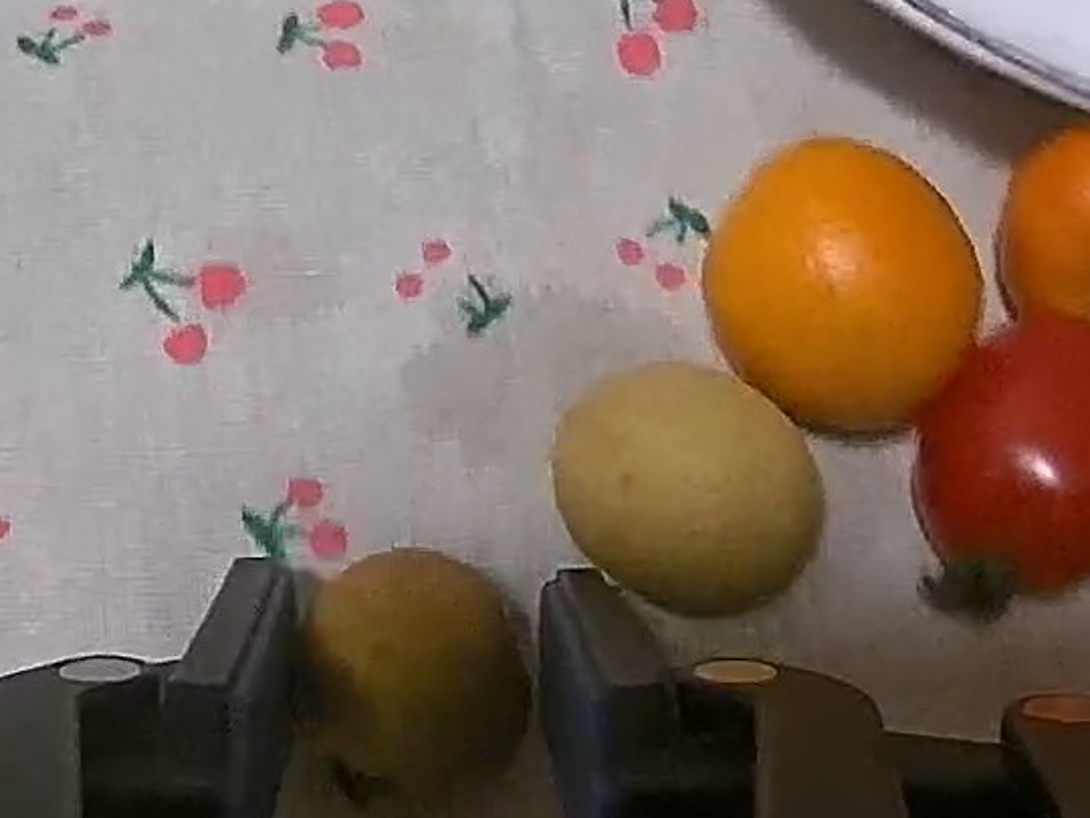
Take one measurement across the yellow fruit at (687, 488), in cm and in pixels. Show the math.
Actual span ≈ 3.3 cm
Opposite edges: (574, 398), (798, 577)
Apparent span = sqrt((798 - 574)^2 + (577 - 398)^2) = 287 px
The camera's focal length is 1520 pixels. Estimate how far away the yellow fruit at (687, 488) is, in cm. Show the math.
Distance = focal length * actual span / apparent span = 1520 * 3.3 / 287 = 17.5 cm
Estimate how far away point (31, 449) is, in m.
0.18
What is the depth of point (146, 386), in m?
0.18
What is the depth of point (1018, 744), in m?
0.09
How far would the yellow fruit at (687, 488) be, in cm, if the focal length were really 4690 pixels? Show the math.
Distance = focal length * actual span / apparent span = 4690 * 3.3 / 287 = 53.9 cm
